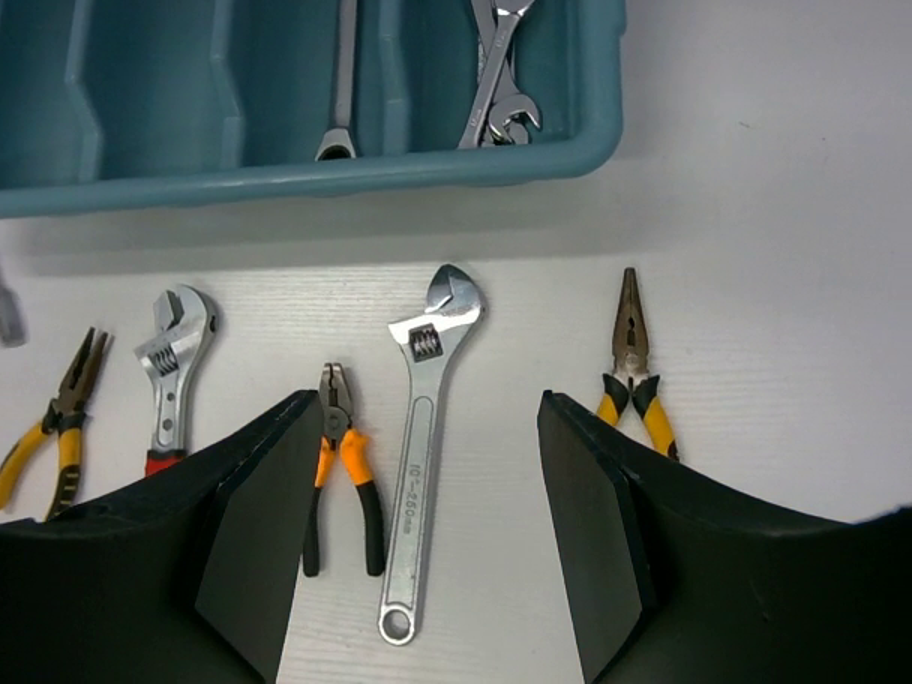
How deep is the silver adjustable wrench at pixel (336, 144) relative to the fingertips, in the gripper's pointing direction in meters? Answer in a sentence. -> In the pointing direction, the distance still to close between the jaws and the silver adjustable wrench at pixel (336, 144) is 0.296 m.
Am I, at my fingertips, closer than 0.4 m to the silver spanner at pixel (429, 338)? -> Yes.
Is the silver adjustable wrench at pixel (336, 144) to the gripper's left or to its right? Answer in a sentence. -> Horizontally, the silver adjustable wrench at pixel (336, 144) is offset from the gripper to the left.
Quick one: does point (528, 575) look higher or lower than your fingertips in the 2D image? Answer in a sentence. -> In the 2D image, point (528, 575) appears lower than the fingertips.
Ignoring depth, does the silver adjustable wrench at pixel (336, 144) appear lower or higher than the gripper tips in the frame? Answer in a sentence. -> The silver adjustable wrench at pixel (336, 144) is higher in the frame.
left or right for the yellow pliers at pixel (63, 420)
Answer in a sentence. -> From the hand's current position, the yellow pliers at pixel (63, 420) are to the left.
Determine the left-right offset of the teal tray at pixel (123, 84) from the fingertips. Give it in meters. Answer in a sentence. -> Seen from the wrist camera, the teal tray is offset from the fingertips by 0.241 m left.
